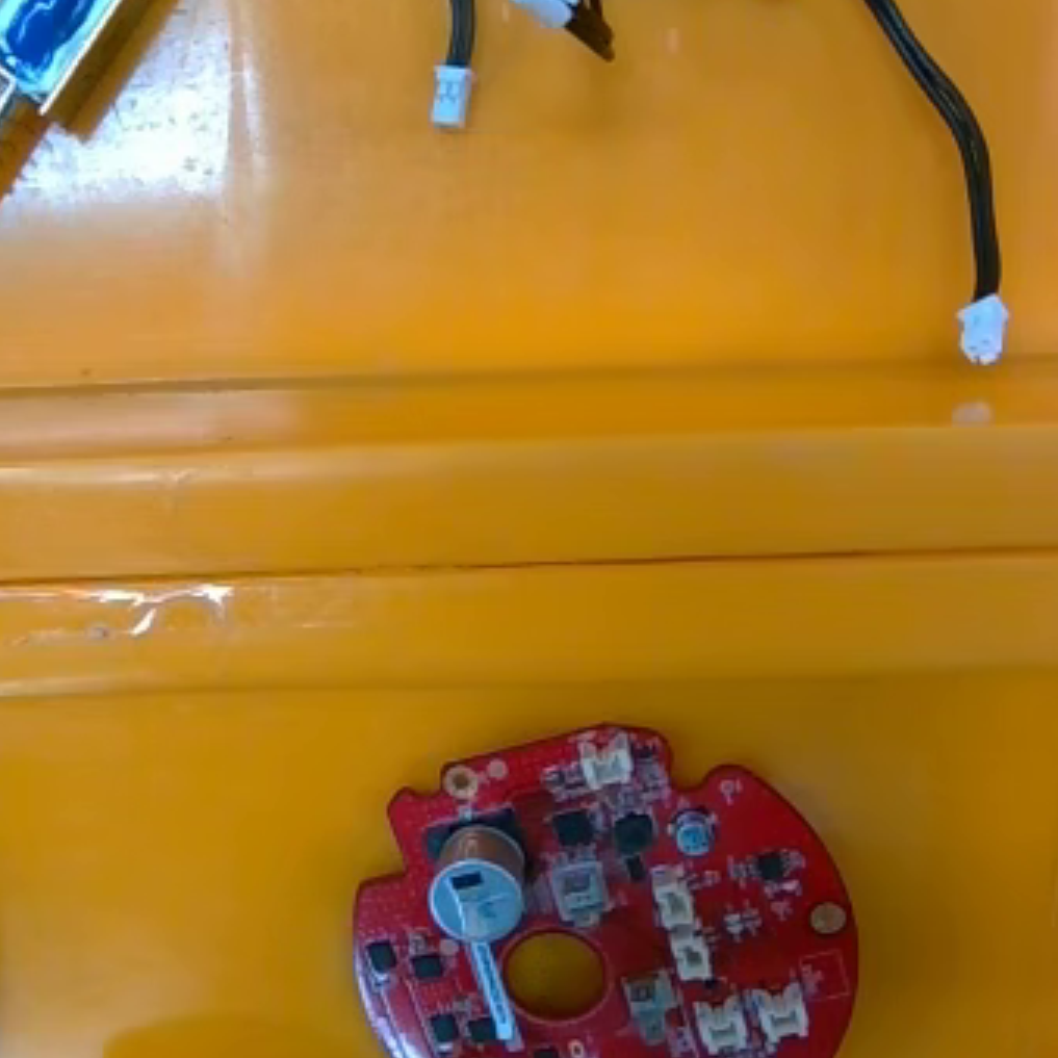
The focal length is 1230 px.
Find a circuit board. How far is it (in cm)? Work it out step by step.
Location: (716, 937)
Edges: (357, 950), (856, 950)
Size in pixels = 856 − 357 = 499 px
True size ≈ 9.1 cm
Depth = focal length × true size ÷ size in pixels = 1230 × 9.1 ÷ 499 = 22.4 cm
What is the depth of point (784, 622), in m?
0.151
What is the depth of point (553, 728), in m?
0.220
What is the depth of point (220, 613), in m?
0.151
